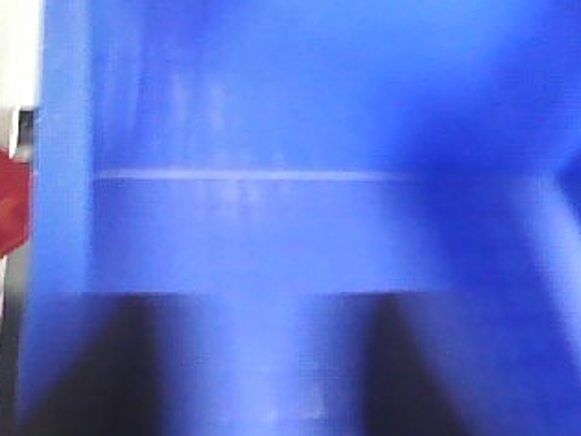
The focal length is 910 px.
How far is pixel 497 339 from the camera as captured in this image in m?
0.466

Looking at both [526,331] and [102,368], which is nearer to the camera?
[102,368]

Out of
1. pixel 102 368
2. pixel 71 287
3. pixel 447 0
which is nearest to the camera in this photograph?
pixel 102 368

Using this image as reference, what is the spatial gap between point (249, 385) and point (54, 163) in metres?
0.190

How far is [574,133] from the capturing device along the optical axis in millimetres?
510

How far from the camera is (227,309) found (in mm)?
447

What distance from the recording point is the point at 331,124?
483mm

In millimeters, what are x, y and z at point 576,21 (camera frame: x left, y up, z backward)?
(-142, 97, -449)

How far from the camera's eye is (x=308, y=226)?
1.582ft

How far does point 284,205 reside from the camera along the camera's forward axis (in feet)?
1.597

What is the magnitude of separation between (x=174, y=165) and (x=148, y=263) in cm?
5.9

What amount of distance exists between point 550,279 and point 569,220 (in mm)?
45

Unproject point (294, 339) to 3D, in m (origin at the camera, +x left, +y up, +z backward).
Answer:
(-0.002, -0.057, -0.445)

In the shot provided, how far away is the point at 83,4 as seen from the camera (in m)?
0.325

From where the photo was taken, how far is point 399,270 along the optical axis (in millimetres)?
477

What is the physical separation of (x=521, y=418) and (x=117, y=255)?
0.671ft

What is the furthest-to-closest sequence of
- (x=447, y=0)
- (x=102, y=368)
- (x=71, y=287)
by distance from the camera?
(x=447, y=0) > (x=71, y=287) > (x=102, y=368)

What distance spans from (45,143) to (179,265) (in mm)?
181

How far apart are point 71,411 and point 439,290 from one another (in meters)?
0.393

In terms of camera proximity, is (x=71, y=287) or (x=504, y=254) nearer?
(x=71, y=287)

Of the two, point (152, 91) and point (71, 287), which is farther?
point (152, 91)

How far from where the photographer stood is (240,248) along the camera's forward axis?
0.465 m

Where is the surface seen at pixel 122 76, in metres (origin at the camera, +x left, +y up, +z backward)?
(0.082, 0.068, -0.434)
